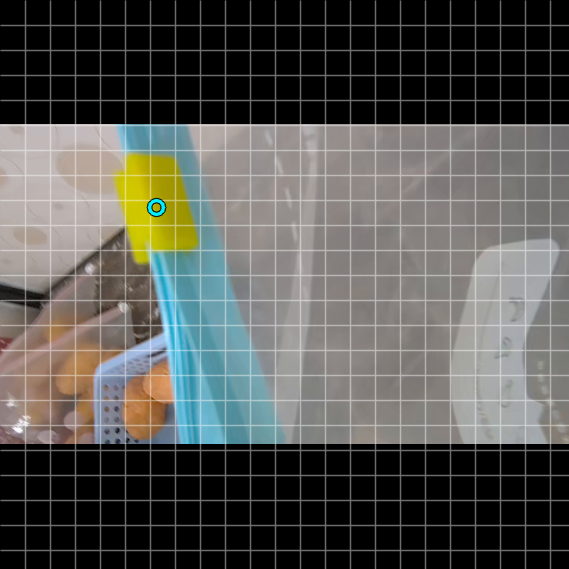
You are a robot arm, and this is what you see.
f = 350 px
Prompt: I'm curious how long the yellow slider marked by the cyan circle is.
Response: about 1.9cm

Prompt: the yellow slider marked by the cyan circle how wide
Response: about 1.3cm

